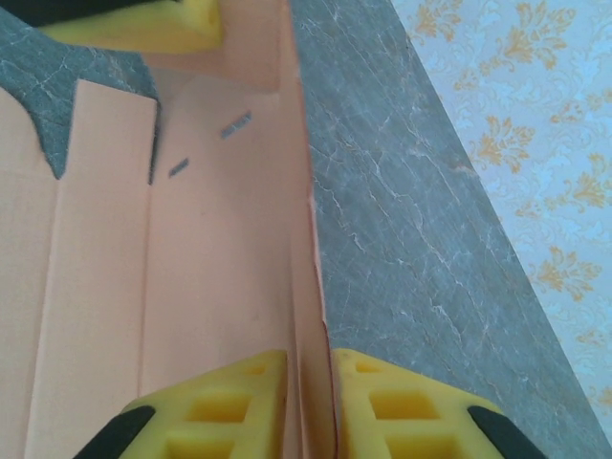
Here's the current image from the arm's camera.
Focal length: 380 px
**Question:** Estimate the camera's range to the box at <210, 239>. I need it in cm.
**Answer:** 16.4cm

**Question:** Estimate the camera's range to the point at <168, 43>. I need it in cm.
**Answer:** 8.6cm

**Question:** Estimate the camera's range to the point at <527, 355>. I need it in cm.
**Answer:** 35.1cm

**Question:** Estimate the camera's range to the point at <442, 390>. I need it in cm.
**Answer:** 6.9cm

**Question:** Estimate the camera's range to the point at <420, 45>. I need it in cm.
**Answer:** 38.5cm

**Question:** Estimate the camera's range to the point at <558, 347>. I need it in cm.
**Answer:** 39.1cm

